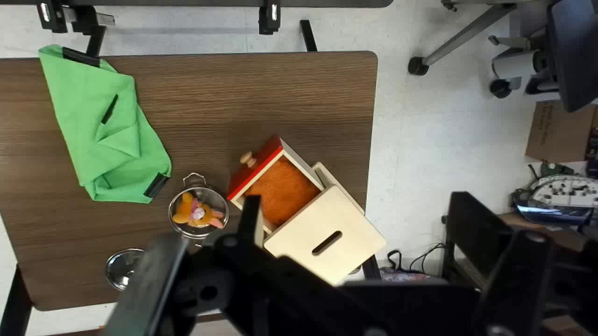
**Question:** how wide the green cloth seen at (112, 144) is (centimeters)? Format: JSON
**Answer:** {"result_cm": 11.9}

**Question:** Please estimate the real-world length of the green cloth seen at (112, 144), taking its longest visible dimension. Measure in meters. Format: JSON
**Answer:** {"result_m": 0.239}

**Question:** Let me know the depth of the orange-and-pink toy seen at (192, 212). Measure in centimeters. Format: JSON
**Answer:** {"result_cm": 55.9}

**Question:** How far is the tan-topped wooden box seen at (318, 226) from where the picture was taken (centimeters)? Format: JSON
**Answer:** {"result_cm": 52.6}

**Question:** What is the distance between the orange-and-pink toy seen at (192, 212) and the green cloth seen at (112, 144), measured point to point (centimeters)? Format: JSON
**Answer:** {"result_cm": 15.7}

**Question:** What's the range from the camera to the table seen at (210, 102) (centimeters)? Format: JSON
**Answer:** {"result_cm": 54.1}

